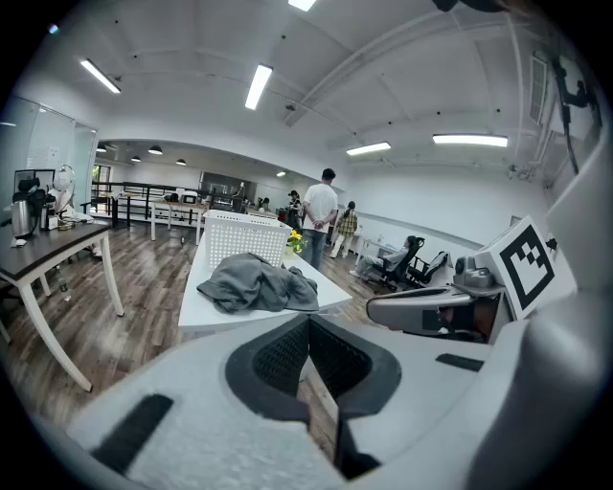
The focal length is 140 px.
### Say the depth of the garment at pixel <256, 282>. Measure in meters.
Depth: 0.376 m.

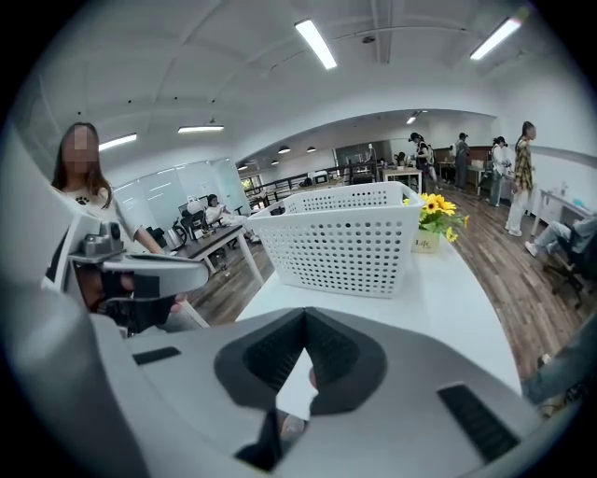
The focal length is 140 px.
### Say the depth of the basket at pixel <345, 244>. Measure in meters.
Depth: 0.237 m.

